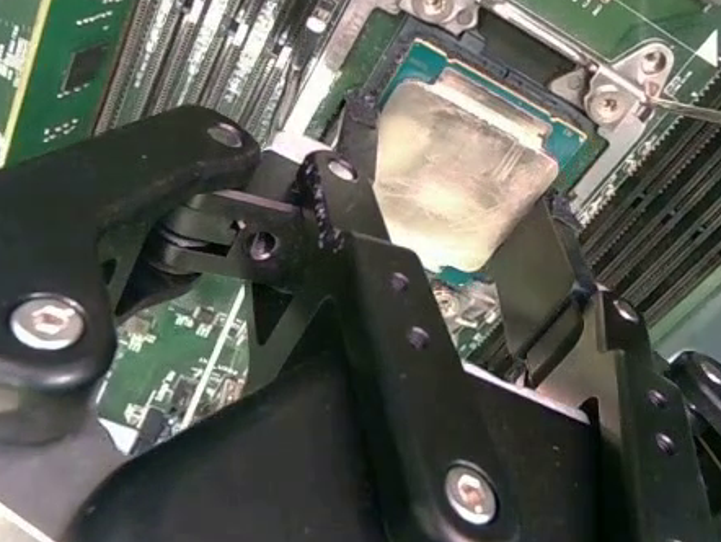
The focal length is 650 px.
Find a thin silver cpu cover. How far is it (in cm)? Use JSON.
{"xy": [465, 167], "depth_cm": 14.5}
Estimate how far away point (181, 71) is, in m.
0.146
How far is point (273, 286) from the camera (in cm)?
10.8
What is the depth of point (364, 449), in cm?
6.9
